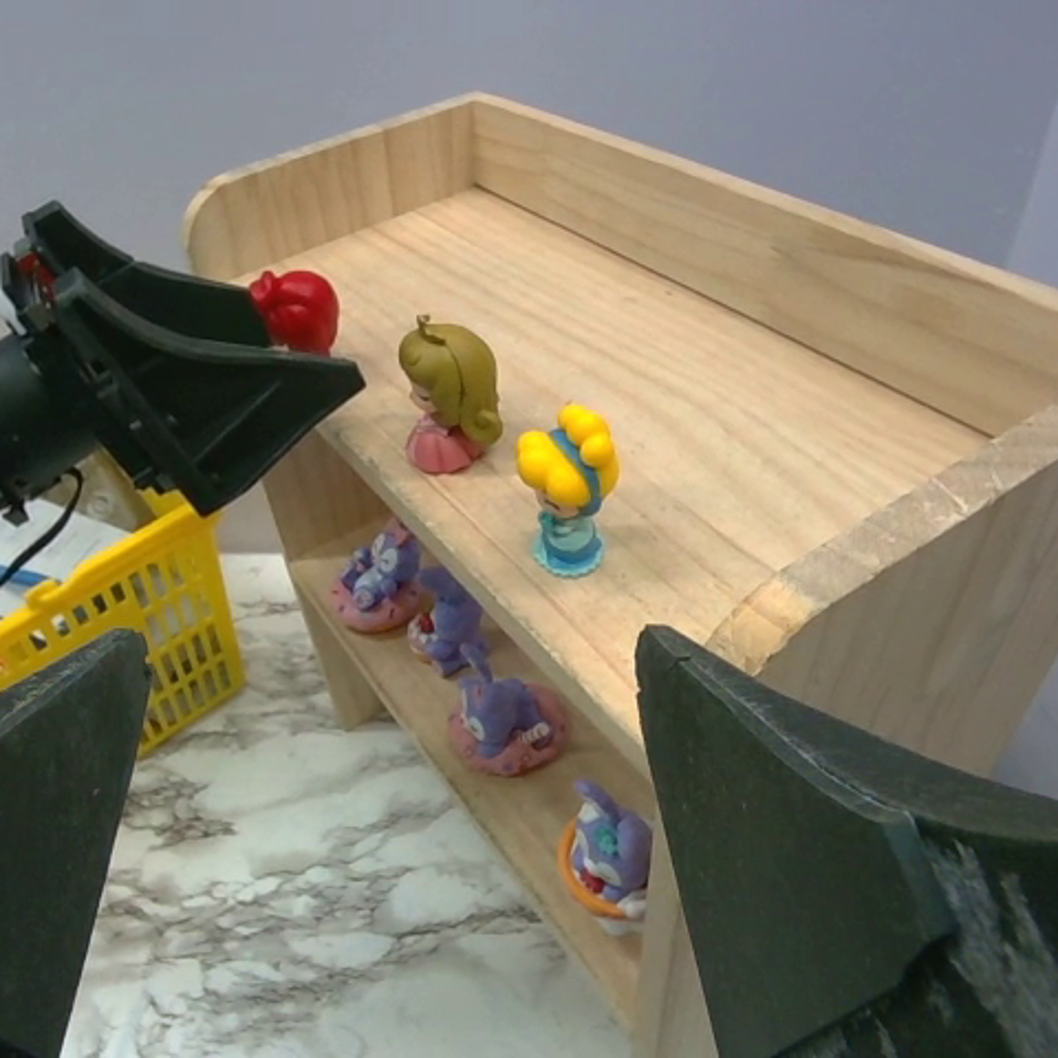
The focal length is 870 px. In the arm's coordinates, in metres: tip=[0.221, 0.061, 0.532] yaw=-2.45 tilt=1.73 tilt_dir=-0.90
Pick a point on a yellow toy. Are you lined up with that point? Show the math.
Yellow toy: pixel (571, 461)
Going straight down, the gripper lands at: (450, 914)
Gap right in the image ≈ 0.045 m
Gap up in the image ≈ 0.111 m
Image right, in the arm's axes = (cos(yaw), sin(yaw)) = (cos(-2.45), sin(-2.45)) = (-0.770, -0.638)
Image up, in the arm's axes = (-sin(yaw), cos(yaw)) = (0.638, -0.770)
Move = gap right * image right + gap up * image up = 0.045 * (-0.770, -0.638) + 0.111 * (0.638, -0.770) = (0.036, -0.114) m
Target = tip + move = (0.221, 0.061) + (0.036, -0.114) = (0.257, -0.053) m
Distance to move = sqrt(0.036^2 + (-0.114)^2) = 0.120 m
Lined up (within 0.02 m)? 0.120 >= 0.02, so no
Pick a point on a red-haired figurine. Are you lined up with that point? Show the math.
Red-haired figurine: pixel (296, 303)
Going straight down, the gripper lands at: (450, 914)
Gap right in the image ≈ -0.052 m
Gap up in the image ≈ 0.239 m
Image right, in the arm's axes = (cos(yaw), sin(yaw)) = (cos(-2.45), sin(-2.45)) = (-0.770, -0.638)
Image up, in the arm's axes = (-sin(yaw), cos(yaw)) = (0.638, -0.770)
Move = gap right * image right + gap up * image up = -0.052 * (-0.770, -0.638) + 0.239 * (0.638, -0.770) = (0.193, -0.151) m
Target = tip + move = (0.221, 0.061) + (0.193, -0.151) = (0.414, -0.090) m
Distance to move = sqrt(0.193^2 + (-0.151)^2) = 0.245 m
Lined up (within 0.02 m)? 0.245 >= 0.02, so no
